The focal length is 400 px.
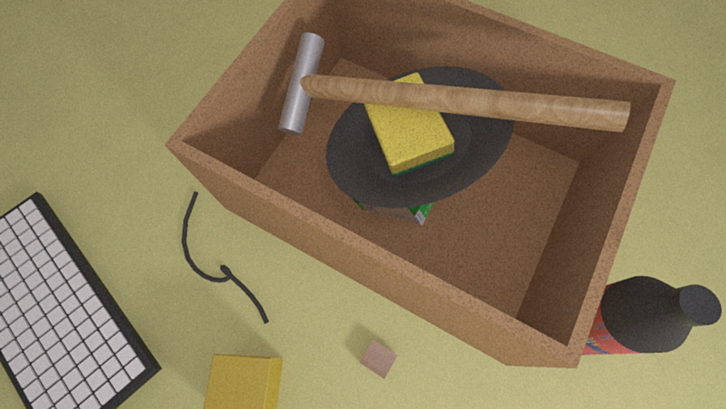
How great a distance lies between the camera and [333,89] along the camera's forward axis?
0.428 m

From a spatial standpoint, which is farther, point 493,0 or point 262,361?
point 493,0

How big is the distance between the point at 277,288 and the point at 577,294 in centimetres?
32.9

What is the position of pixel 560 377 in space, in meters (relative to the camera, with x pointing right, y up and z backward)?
(0.224, -0.196, -0.456)

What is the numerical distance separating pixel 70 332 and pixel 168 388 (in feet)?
0.440

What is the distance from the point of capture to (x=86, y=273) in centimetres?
49.6

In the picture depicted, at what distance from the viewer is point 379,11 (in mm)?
501

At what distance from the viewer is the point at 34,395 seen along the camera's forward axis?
445mm

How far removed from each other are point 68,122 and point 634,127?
2.406 feet

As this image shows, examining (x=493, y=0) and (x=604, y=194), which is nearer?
(x=604, y=194)

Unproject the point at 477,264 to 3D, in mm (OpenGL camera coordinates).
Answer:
(143, -74, -502)

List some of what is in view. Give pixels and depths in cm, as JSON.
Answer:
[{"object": "block", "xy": [378, 359], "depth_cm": 45.4}, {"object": "sponge", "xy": [410, 135], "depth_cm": 40.3}, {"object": "hammer", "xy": [438, 98], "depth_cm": 38.4}, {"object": "keyboard", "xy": [62, 319], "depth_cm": 47.7}]

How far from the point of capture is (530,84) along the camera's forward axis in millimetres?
478

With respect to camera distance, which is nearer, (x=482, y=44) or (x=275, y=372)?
(x=275, y=372)

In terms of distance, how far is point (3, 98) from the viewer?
2.003 feet

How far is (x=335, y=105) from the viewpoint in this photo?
23.27 inches

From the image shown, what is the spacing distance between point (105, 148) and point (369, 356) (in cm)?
46.8

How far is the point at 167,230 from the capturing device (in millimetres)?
529
